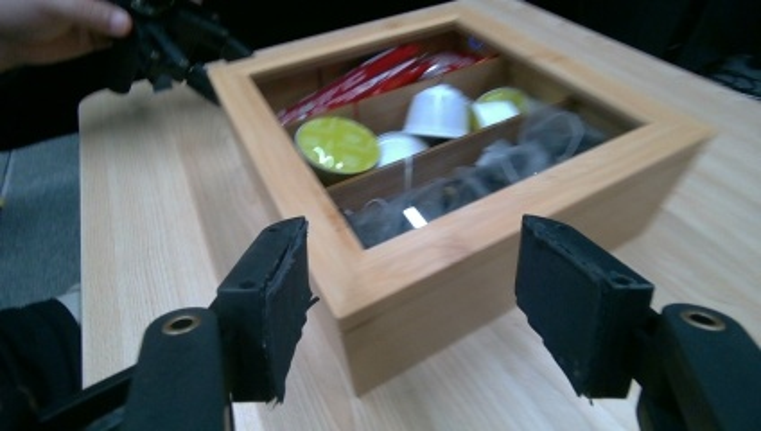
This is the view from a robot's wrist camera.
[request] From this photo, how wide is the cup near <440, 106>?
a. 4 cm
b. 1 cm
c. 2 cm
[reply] a
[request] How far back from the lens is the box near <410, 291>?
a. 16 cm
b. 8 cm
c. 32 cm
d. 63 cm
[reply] a
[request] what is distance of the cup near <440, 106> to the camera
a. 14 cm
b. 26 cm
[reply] b
